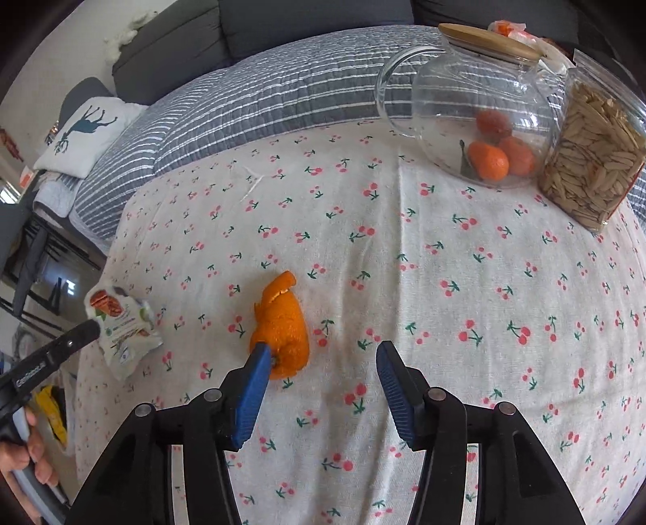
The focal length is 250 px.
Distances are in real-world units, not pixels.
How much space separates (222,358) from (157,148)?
46.0cm

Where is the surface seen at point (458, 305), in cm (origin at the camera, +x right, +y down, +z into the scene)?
(8.1, 1.3, 13.6)

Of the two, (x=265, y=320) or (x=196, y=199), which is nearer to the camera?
(x=265, y=320)

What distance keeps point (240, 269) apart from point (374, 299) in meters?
0.109

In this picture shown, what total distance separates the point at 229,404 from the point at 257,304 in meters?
0.099

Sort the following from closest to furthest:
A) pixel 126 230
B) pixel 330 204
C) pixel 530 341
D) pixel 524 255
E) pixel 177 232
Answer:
pixel 530 341 < pixel 524 255 < pixel 330 204 < pixel 177 232 < pixel 126 230

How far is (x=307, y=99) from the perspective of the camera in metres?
0.242

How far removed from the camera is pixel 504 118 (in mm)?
117

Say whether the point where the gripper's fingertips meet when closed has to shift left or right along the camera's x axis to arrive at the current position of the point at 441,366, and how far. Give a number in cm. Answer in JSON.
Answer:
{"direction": "right", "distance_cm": 6.4}

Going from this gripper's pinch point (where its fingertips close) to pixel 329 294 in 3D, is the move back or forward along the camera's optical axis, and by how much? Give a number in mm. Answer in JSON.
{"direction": "forward", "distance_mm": 34}

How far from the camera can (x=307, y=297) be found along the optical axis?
0.546 feet

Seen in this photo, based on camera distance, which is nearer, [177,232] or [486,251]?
[486,251]

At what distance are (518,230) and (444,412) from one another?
15.6 centimetres

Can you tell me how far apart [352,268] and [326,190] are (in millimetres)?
81

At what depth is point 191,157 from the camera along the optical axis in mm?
319

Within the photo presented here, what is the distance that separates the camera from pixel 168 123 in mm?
384

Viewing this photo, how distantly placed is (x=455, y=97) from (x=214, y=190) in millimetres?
255

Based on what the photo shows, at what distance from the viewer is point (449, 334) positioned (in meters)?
0.130

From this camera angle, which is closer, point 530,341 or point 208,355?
point 530,341

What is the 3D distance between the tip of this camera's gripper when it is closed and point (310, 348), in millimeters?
25

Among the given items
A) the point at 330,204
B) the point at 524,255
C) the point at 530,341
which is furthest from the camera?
the point at 330,204

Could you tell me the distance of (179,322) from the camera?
0.187m

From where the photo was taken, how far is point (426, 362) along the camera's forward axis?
12.6 centimetres

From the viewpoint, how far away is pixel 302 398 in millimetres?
140

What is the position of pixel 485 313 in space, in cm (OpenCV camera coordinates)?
(9.8, 1.8, 12.9)

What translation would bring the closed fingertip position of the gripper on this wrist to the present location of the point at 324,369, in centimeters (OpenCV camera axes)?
(-0.1, 1.5, 1.4)

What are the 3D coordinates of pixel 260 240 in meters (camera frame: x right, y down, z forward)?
(-0.053, -0.036, 0.198)
